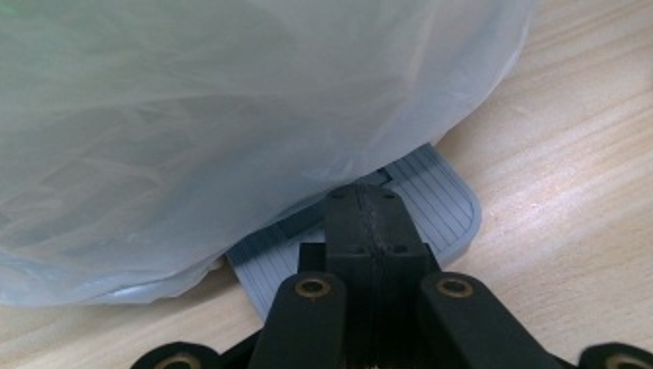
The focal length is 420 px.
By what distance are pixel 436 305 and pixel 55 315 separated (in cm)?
12.5

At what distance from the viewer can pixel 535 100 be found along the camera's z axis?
152 millimetres

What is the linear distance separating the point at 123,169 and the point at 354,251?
4.6 cm

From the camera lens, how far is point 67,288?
100 mm

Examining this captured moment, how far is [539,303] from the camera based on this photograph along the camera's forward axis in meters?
0.108

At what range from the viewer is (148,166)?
80 mm

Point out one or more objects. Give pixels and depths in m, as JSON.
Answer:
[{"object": "grey ribbed pedal", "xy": [438, 206], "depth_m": 0.120}]

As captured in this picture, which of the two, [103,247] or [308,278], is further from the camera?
[103,247]

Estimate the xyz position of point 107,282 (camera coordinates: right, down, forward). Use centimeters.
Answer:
(-5.4, 2.4, 10.2)

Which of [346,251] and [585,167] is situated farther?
[585,167]

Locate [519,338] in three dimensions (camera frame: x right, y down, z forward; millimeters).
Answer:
(27, 21, 57)

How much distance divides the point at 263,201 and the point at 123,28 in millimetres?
51

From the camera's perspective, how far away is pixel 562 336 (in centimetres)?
10.2

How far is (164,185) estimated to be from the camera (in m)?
0.086

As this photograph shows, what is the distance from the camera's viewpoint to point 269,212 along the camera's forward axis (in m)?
0.108

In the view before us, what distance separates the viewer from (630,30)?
166 mm

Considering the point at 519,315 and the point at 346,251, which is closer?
the point at 346,251

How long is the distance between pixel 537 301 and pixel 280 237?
0.069m
